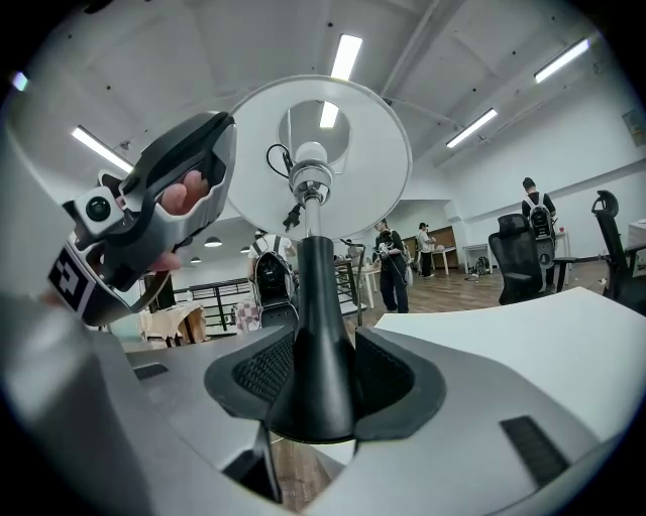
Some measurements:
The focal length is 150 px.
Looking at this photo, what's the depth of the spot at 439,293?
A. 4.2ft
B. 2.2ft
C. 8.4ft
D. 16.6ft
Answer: C
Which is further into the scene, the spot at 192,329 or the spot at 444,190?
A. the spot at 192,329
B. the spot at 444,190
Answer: B
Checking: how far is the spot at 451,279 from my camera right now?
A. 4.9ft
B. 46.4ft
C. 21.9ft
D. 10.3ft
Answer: D
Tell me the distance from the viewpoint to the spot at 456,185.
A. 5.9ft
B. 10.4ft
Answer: B
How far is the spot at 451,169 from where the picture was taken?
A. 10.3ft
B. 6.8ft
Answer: A
